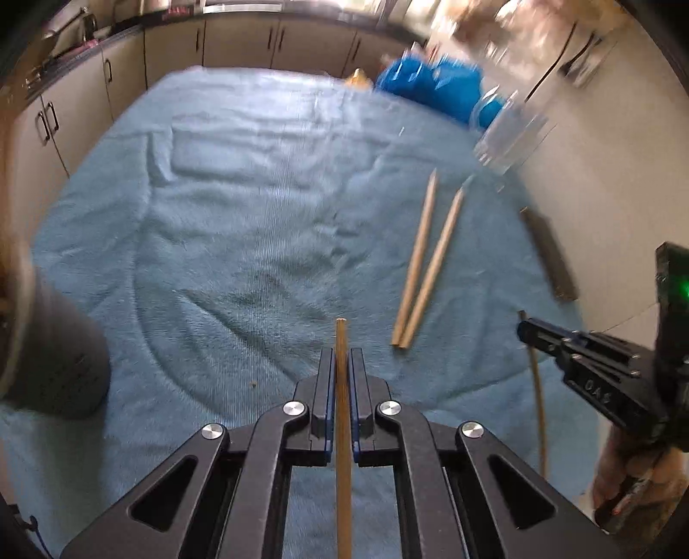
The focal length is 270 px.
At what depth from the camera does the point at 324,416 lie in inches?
2.96

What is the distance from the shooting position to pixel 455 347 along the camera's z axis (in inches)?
7.86

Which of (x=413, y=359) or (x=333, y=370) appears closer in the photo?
(x=333, y=370)

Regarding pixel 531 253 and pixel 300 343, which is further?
pixel 531 253

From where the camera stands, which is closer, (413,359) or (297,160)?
(413,359)

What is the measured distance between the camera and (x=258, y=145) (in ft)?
0.79

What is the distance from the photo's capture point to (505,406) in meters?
0.19

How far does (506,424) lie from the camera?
178 mm

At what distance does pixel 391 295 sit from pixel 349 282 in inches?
1.36

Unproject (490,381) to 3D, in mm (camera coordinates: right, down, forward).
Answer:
(130, 83, 195)

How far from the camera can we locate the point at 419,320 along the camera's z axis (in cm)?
19.8

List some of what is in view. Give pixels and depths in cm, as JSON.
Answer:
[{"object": "pale chopstick", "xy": [343, 452], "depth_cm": 10.6}]

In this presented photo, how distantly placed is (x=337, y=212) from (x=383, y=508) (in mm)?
235

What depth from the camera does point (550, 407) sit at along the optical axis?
0.20 m

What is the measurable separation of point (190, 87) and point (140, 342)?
0.40m

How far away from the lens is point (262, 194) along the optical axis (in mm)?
212

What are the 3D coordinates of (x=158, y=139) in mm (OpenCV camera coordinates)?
(-207, -168, 209)

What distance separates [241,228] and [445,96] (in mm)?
656
